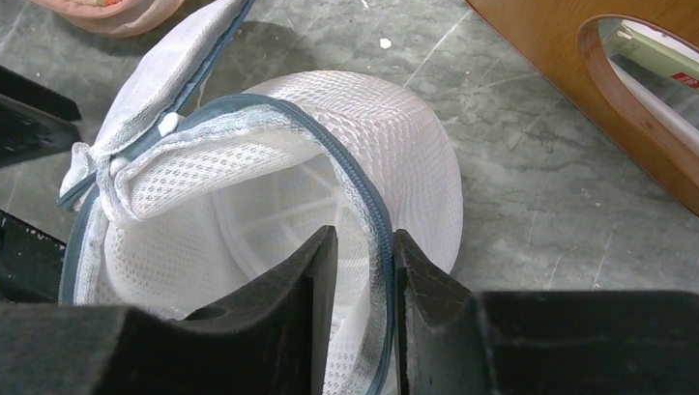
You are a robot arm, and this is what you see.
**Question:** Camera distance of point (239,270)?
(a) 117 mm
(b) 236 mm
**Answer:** b

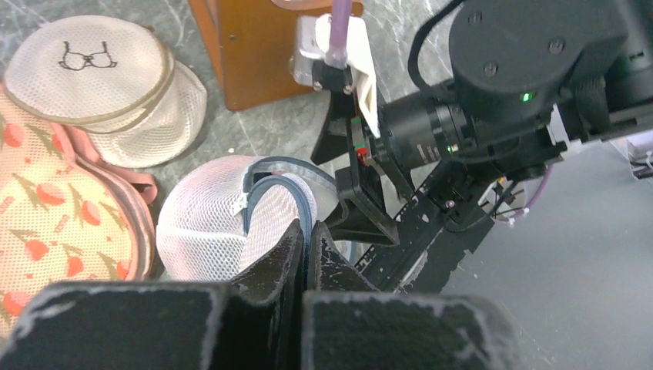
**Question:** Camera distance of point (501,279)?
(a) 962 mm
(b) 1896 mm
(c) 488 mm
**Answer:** c

